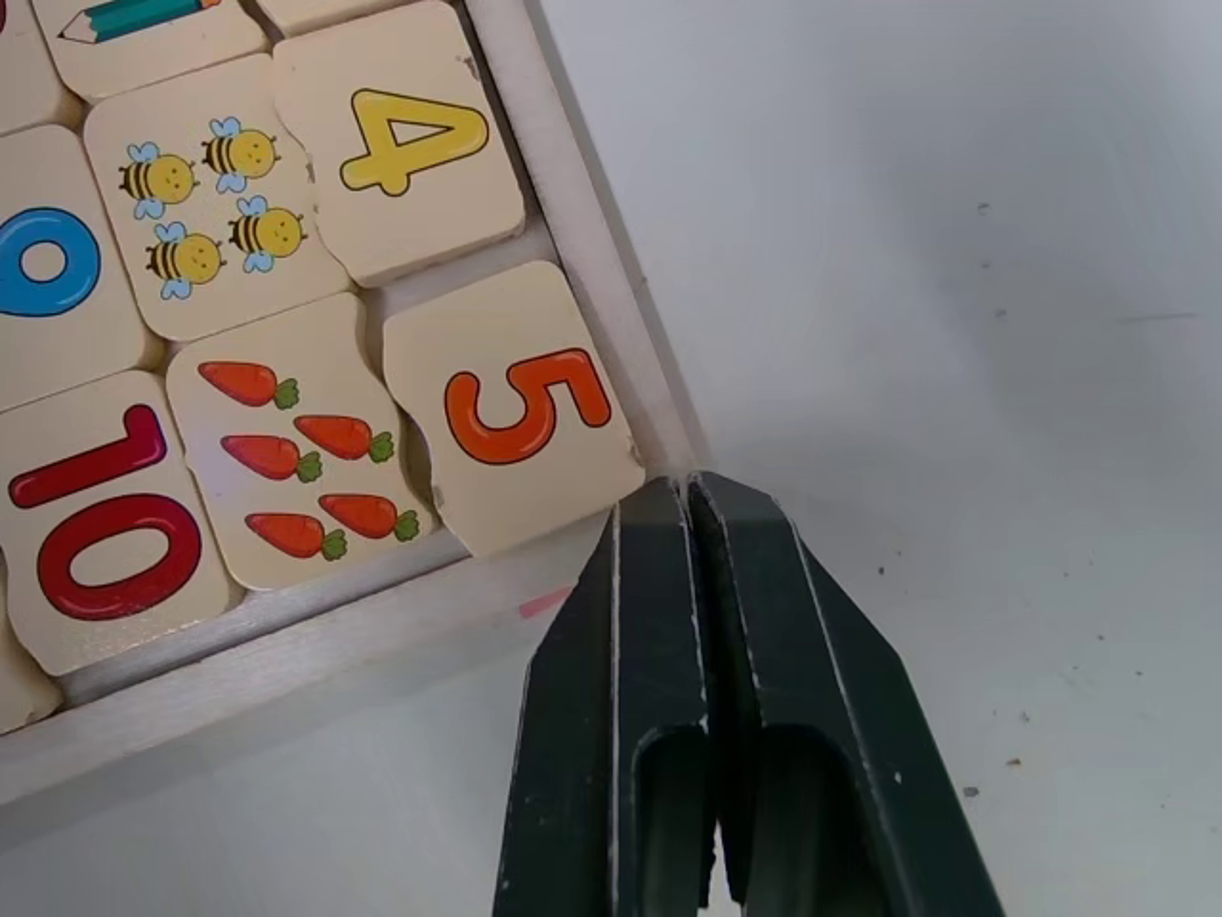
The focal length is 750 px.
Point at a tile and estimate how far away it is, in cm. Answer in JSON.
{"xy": [493, 367], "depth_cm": 10.3}
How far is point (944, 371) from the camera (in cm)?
11.0
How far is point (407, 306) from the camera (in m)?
0.106
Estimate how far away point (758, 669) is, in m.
0.064
